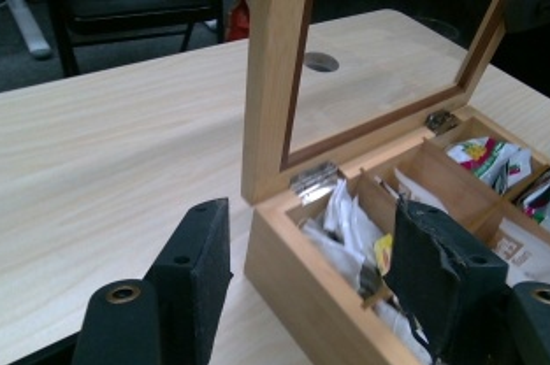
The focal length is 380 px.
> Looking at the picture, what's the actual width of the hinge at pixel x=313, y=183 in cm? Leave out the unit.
1.7
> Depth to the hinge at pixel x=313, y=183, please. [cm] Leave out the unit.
23.6
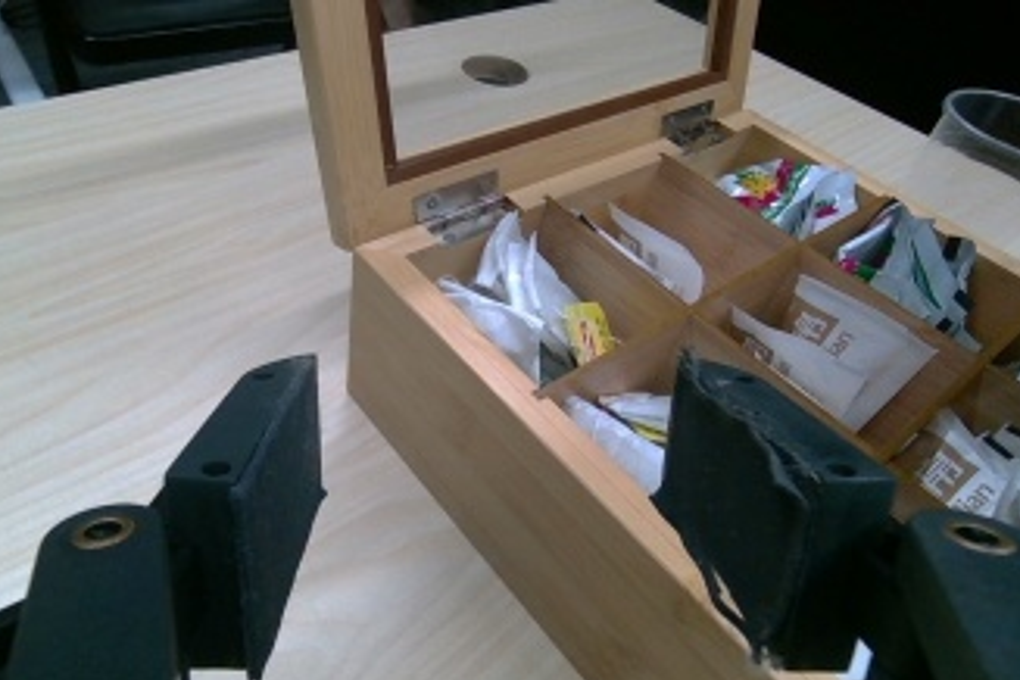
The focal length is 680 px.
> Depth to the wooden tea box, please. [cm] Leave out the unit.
26.4
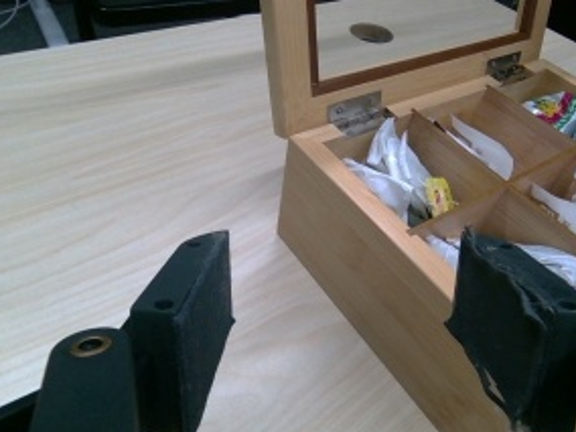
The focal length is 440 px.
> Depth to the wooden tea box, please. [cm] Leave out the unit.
27.6
